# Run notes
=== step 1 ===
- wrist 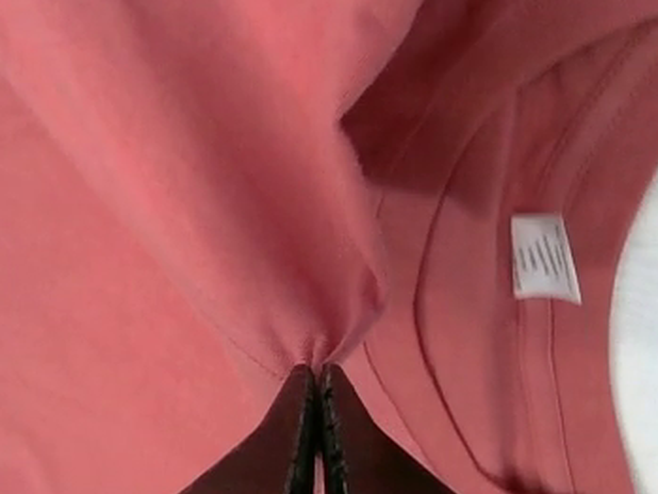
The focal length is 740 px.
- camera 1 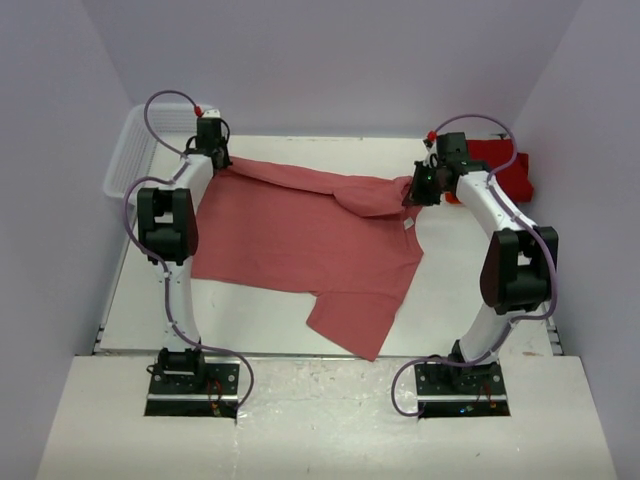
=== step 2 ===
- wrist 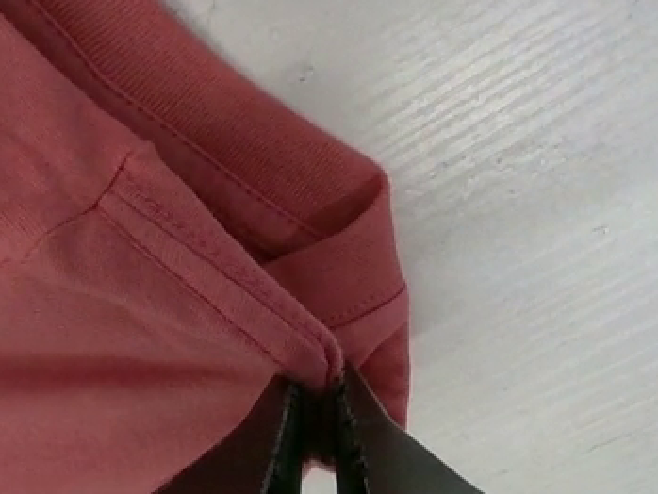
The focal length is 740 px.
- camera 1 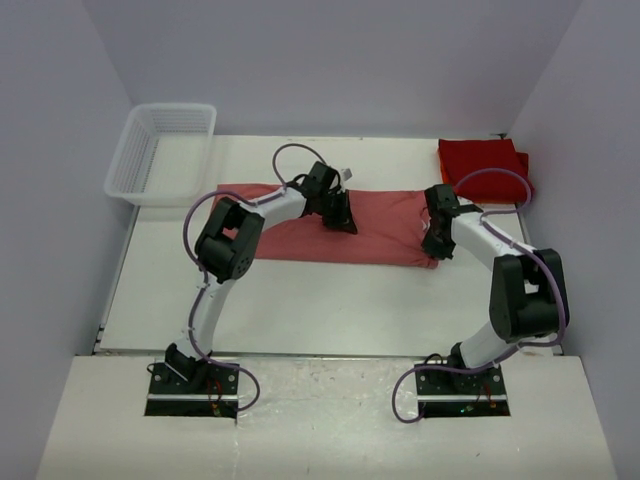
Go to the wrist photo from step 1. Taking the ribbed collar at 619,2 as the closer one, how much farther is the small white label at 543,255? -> My estimate is 1.3 in.
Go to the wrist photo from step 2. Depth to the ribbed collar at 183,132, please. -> Around 5.9 in.
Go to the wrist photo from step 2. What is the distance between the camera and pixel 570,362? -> Depth: 7.3 in.
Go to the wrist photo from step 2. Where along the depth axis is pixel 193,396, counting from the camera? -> 6.5 in, roughly.
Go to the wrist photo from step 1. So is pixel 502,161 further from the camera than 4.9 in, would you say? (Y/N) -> Y.
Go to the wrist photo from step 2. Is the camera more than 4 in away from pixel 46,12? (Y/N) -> Y.
